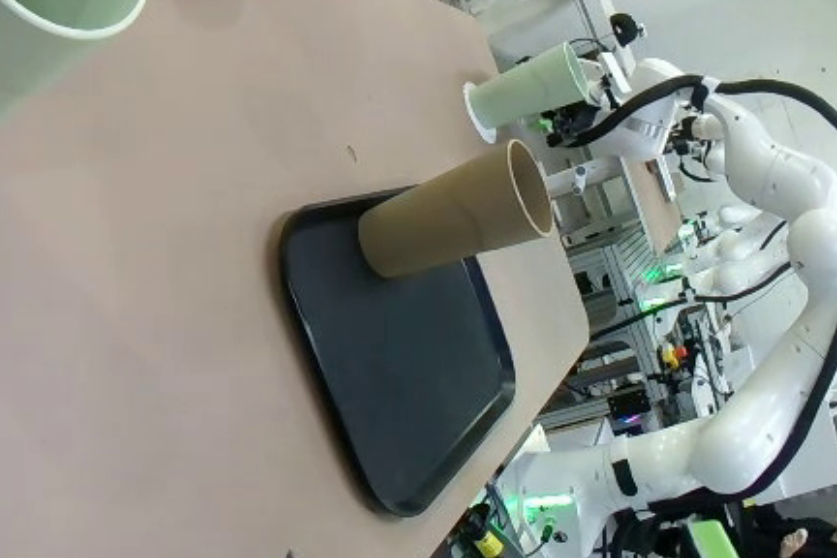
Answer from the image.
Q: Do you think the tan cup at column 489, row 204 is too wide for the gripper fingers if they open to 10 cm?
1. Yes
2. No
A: 2.
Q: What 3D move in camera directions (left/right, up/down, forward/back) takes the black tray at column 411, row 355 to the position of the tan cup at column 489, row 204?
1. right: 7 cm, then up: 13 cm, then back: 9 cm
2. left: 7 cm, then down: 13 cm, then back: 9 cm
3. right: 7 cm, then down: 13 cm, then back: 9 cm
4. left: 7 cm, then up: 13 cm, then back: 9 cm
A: 1.
